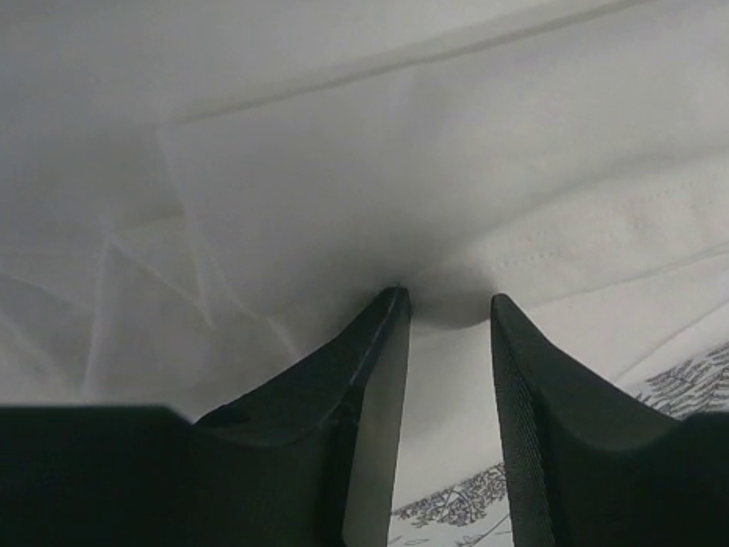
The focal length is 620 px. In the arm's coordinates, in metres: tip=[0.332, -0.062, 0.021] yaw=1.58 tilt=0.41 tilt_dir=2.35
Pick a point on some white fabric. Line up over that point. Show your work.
White fabric: at (276, 83)
Where the gripper would land: (441, 297)
Error right in the image ≈ -0.030 m
Error up in the image ≈ 0.056 m
Image right, in the arm's axes = (cos(yaw), sin(yaw)) = (cos(1.58), sin(1.58)) = (-0.009, 1.000)
Image up, in the arm's axes = (-sin(yaw), cos(yaw)) = (-1.000, -0.009)
Move = error right × image right + error up × image up = -0.030 × (-0.009, 1.000) + 0.056 × (-1.000, -0.009) = (-0.056, -0.031) m
New position = tip + move = (0.332, -0.062) + (-0.056, -0.031) = (0.276, -0.093) m
Length of the move = √((-0.056)² + (-0.031)²) = 0.064 m
Lined up to begin with (within 0.02 m)? 0.064 ≥ 0.02, so no
